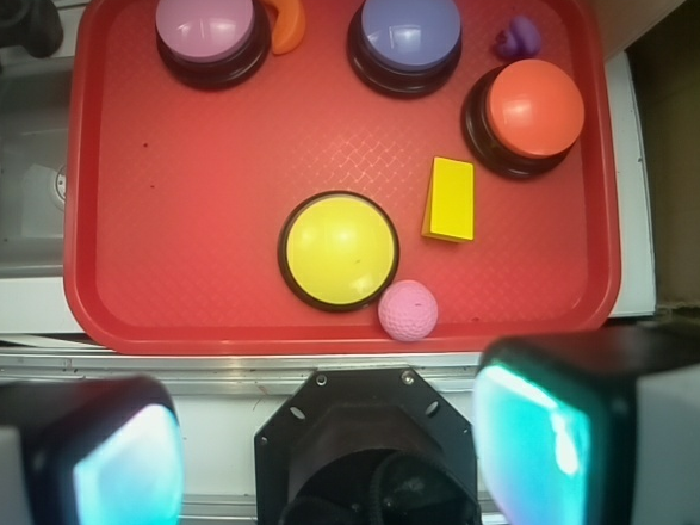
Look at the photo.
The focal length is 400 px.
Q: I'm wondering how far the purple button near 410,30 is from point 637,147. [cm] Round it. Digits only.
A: 21
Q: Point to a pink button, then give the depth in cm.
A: 208,18, 26 cm
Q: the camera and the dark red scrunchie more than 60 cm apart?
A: Dark red scrunchie not visible
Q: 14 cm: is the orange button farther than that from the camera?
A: Yes
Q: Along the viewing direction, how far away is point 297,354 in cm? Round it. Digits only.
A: 28
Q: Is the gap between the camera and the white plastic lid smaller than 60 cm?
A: Not visible
